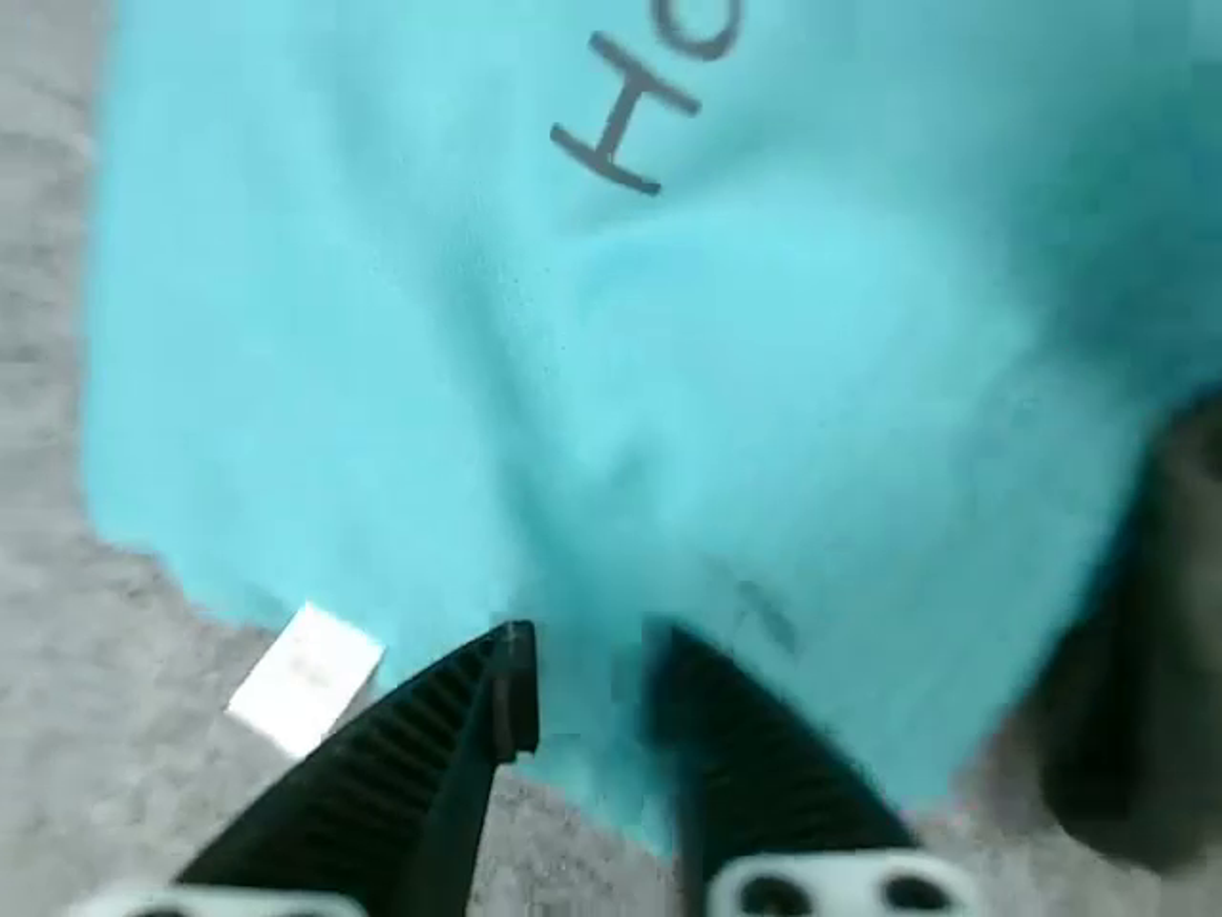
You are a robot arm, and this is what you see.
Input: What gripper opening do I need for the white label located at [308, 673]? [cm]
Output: About 1.7 centimeters.
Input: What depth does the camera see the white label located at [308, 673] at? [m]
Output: About 0.149 meters.
